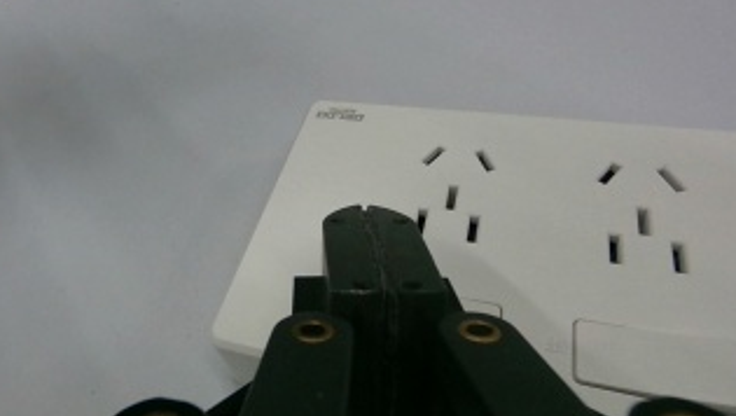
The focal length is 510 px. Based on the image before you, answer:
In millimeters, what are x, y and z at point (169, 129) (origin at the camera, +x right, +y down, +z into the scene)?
(-80, -31, 197)

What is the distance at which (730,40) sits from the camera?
0.201 metres

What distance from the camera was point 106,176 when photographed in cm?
18.3

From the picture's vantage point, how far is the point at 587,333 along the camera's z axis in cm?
10.8

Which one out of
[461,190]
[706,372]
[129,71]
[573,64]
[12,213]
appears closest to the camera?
[706,372]

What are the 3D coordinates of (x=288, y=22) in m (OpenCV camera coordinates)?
(-0.038, -0.088, 0.238)

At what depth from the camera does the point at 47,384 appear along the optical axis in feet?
0.435

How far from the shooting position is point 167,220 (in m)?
0.167

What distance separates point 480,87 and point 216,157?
102 millimetres

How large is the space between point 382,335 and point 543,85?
5.83 inches

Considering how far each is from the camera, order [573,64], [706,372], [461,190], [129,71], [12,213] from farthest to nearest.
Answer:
[129,71]
[573,64]
[12,213]
[461,190]
[706,372]

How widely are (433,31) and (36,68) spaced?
0.627 ft

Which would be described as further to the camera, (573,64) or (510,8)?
(510,8)

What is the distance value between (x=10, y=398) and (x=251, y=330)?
7.8cm

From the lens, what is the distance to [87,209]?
17.4cm

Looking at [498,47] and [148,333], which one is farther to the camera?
[498,47]

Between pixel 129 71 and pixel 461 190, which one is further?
pixel 129 71

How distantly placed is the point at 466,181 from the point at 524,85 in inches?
3.04

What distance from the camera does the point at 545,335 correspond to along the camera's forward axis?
0.108 metres

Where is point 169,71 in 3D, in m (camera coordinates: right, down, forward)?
(-0.090, -0.062, 0.222)

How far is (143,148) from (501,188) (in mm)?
136

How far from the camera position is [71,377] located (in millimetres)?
134

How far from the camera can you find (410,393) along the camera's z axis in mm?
75
